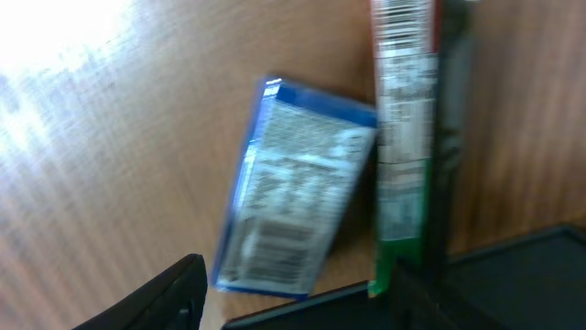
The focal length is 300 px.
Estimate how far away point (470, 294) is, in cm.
13.0
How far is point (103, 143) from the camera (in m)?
0.10
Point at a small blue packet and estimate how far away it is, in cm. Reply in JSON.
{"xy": [309, 138], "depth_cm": 8.9}
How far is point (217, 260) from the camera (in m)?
0.10
